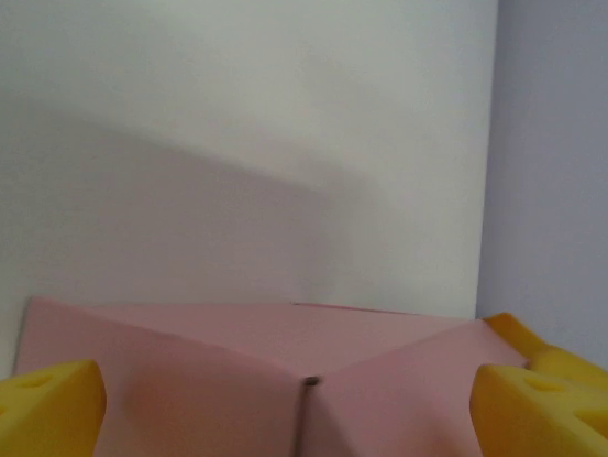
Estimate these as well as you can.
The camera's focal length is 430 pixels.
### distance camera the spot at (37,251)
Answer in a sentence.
In this image, the depth of the spot at (37,251) is roughly 13.1 cm.

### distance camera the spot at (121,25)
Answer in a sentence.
In this image, the depth of the spot at (121,25) is roughly 14.9 cm.

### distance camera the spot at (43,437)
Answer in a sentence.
In this image, the depth of the spot at (43,437) is roughly 7.1 cm.

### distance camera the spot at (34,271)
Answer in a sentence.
In this image, the depth of the spot at (34,271) is roughly 13.1 cm.

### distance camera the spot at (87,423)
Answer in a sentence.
In this image, the depth of the spot at (87,423) is roughly 8.6 cm.

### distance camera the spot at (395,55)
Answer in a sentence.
In this image, the depth of the spot at (395,55) is roughly 35.3 cm.

